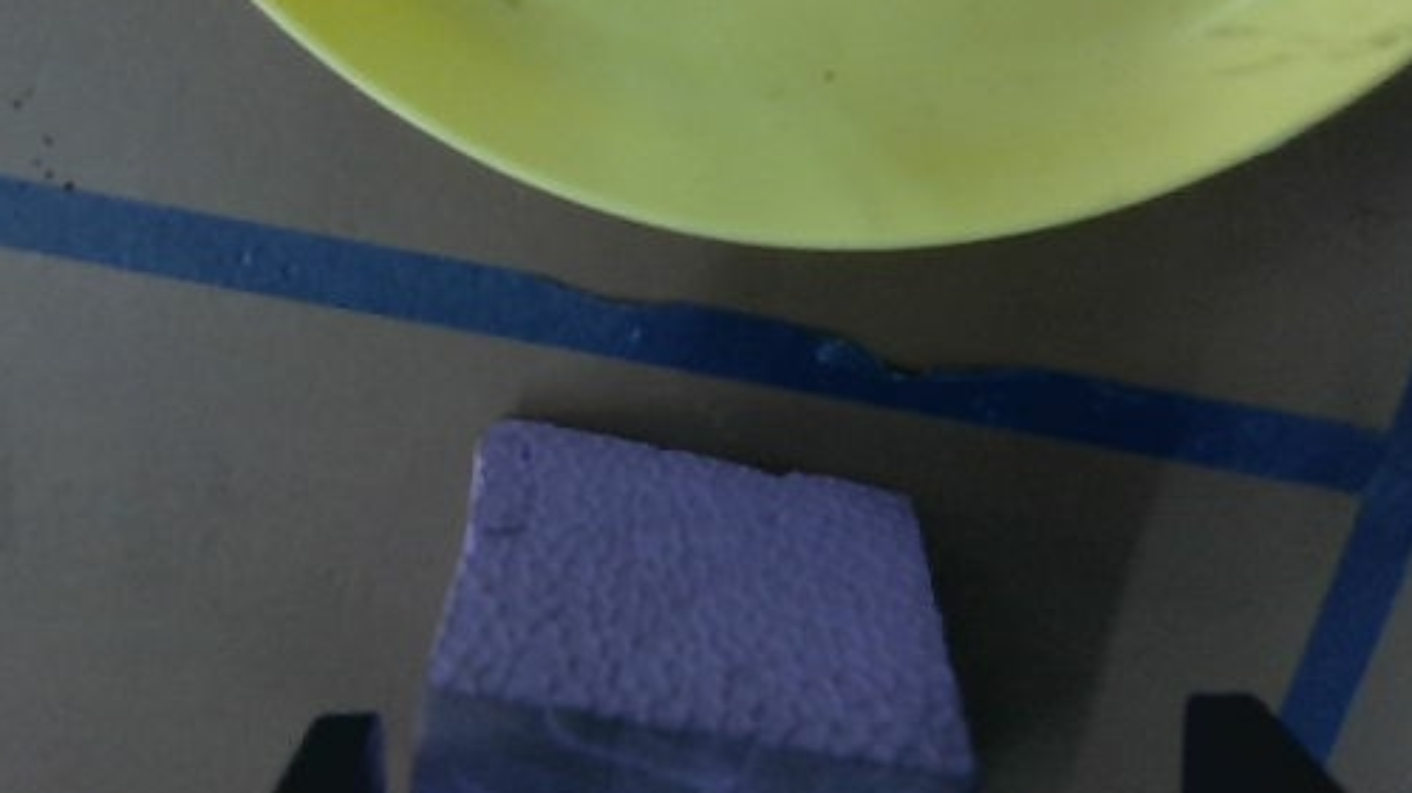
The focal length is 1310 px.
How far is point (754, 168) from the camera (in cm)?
15.5
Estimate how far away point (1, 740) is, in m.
0.20
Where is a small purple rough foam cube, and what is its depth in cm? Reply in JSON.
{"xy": [691, 700], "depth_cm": 13.1}
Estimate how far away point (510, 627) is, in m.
0.14
